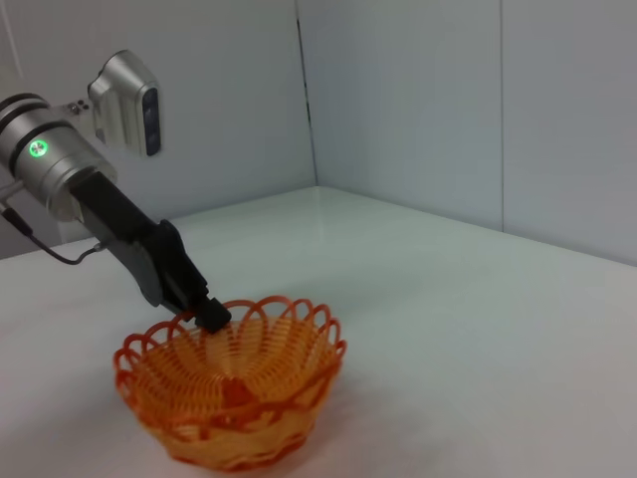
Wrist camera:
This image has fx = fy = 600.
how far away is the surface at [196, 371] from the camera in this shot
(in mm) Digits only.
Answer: 407
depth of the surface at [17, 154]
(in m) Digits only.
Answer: 0.390
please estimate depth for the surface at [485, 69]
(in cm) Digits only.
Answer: 65.4
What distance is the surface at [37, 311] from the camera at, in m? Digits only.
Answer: 0.601
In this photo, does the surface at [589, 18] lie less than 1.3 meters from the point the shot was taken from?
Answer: yes
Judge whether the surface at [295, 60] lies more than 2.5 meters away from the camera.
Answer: no
